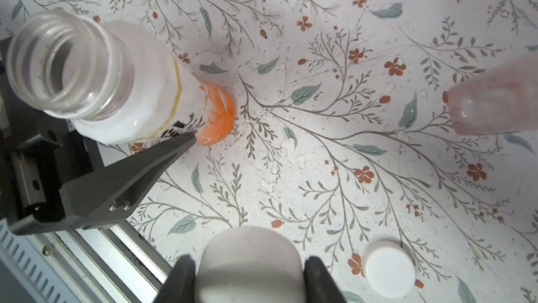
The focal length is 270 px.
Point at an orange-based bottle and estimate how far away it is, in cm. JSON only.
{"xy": [99, 74], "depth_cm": 11.3}
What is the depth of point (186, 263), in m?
0.086
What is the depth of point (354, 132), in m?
0.248
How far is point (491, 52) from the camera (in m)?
0.229
